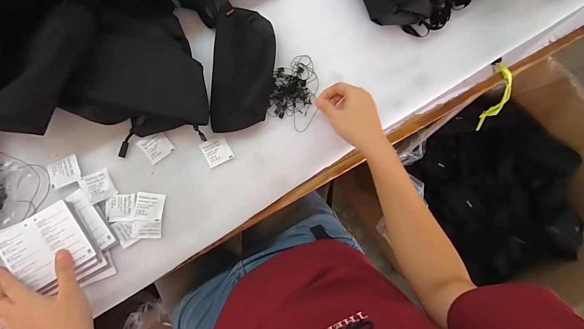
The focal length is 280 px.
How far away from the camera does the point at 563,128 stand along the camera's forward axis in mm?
799

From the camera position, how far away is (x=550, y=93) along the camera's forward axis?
2.493ft

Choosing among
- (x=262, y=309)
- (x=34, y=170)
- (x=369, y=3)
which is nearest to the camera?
(x=262, y=309)

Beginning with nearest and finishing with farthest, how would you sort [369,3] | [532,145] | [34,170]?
[34,170], [369,3], [532,145]

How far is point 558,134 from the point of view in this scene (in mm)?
815

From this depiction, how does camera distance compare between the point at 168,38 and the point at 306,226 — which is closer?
the point at 168,38

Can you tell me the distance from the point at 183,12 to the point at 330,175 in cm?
34.3

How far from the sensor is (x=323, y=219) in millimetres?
529

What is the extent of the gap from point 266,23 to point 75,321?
48.1 cm

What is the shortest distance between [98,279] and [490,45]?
2.396 feet

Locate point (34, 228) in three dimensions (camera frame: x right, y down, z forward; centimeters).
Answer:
(-35.2, 8.8, 38.3)

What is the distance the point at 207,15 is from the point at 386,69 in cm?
30.8

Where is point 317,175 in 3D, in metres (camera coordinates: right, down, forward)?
(0.041, 0.018, 0.461)

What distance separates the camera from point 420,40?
49.2 cm

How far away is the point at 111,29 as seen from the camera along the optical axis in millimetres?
363

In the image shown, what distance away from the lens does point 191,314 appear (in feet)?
1.541

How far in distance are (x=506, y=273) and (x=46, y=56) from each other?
1104 millimetres

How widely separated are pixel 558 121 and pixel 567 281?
43.9 centimetres

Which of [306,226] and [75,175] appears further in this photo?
[306,226]

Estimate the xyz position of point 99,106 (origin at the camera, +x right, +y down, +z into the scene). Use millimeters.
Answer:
(-260, -78, 378)

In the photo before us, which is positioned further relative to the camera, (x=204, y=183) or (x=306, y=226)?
(x=306, y=226)

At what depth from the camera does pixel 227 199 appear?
1.407 feet

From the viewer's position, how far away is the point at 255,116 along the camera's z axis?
44.1cm
